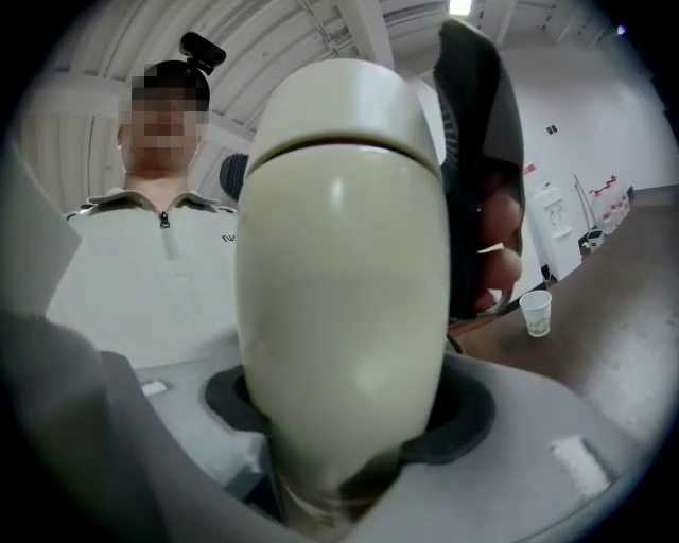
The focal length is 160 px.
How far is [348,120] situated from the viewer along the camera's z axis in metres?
0.06

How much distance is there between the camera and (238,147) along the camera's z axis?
1.13 meters

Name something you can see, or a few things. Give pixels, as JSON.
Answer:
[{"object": "bottle", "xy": [341, 265]}]
